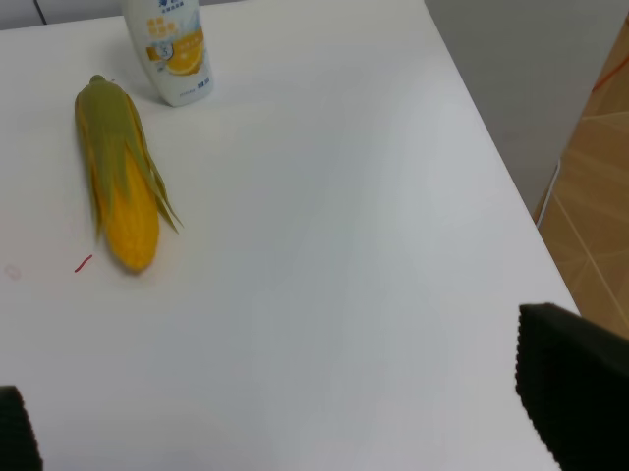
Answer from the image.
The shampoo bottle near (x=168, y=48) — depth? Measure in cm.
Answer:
The depth is 46.3 centimeters.
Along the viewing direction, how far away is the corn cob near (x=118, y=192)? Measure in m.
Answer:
Around 0.414 meters.
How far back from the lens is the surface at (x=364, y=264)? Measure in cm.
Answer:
41.7 centimeters.
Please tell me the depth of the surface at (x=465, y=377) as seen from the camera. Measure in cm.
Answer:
I'd estimate 36.3 centimeters.
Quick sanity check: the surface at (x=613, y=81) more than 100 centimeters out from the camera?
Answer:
Yes.
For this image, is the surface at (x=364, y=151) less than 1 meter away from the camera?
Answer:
Yes.
